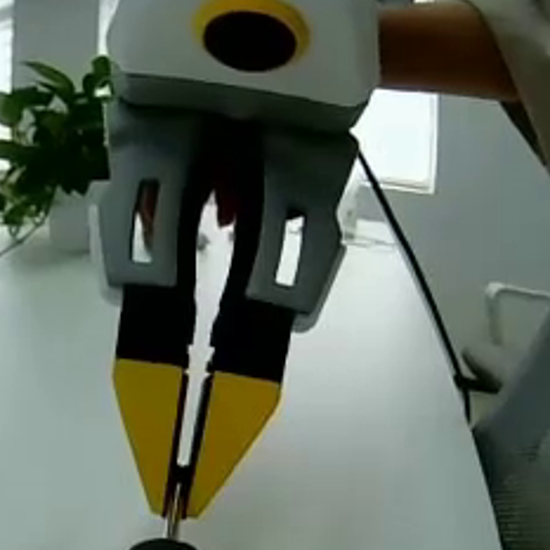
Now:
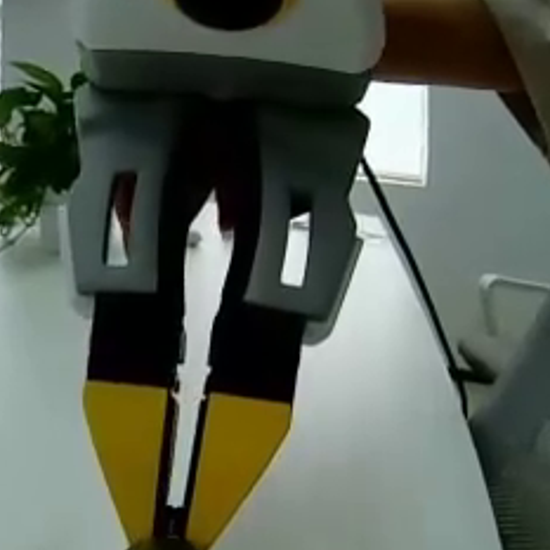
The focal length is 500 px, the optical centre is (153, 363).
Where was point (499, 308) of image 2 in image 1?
[504, 317]
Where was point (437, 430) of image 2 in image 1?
[439, 433]
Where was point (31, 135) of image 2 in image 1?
[42, 135]
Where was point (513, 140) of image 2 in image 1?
[522, 149]
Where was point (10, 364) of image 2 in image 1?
[18, 363]
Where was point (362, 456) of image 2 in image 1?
[366, 462]
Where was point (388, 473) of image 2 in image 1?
[391, 478]
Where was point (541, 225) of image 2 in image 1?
[548, 235]
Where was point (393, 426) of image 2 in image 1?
[397, 432]
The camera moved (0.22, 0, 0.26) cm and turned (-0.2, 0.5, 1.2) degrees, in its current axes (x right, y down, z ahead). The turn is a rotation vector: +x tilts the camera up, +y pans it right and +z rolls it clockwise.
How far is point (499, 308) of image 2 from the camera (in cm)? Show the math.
Match in image 1: (504, 317)
Lens distortion: too large to triangulate
Depth ≈ 137.3 cm
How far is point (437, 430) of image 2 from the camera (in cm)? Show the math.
Match in image 1: (439, 433)
Lens distortion: too large to triangulate
Depth ≈ 27.6 cm
